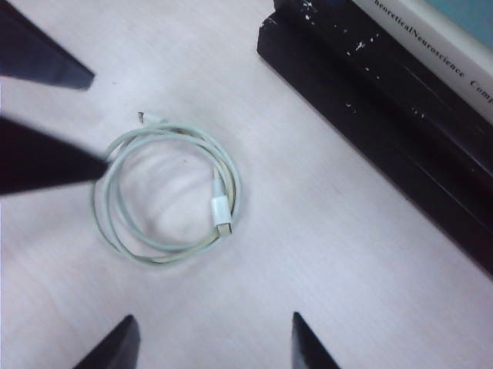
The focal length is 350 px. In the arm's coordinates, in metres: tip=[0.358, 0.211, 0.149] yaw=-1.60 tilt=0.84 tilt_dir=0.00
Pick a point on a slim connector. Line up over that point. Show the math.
Slim connector: pixel (149, 118)
Spot straight below the gripper: (242, 302)
Error right in the picture ~ -0.064 m
Error up in the picture ~ 0.113 m
Picture right, in the arm's axes = (cos(yaw), sin(yaw)) = (cos(-1.60), sin(-1.60)) = (-0.029, -1.000)
Picture up, in the arm's axes = (-sin(yaw), cos(yaw)) = (1.000, -0.029)
Move = error right * picture right + error up * picture up = -0.064 * (-0.029, -1.000) + 0.113 * (1.000, -0.029) = (0.115, 0.061) m
Target = tip + move = (0.358, 0.211) + (0.115, 0.061) = (0.473, 0.272) m
Distance to move = sqrt(0.115**2 + 0.061**2) = 0.130 m
Lined up before the move (within 0.02 m)? 0.130 >= 0.02, so no
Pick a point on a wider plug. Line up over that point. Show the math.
Wider plug: pixel (221, 213)
Spot straight below the gripper: (242, 302)
Error right in the picture ~ -0.014 m
Error up in the picture ~ 0.051 m
Picture right, in the arm's axes = (cos(yaw), sin(yaw)) = (cos(-1.60), sin(-1.60)) = (-0.029, -1.000)
Picture up, in the arm's axes = (-sin(yaw), cos(yaw)) = (1.000, -0.029)
Move = error right * picture right + error up * picture up = -0.014 * (-0.029, -1.000) + 0.051 * (1.000, -0.029) = (0.051, 0.013) m
Target = tip + move = (0.358, 0.211) + (0.051, 0.013) = (0.409, 0.224) m
Distance to move = sqrt(0.051**2 + 0.013**2) = 0.053 m
Lined up before the move (within 0.02 m)? 0.053 >= 0.02, so no
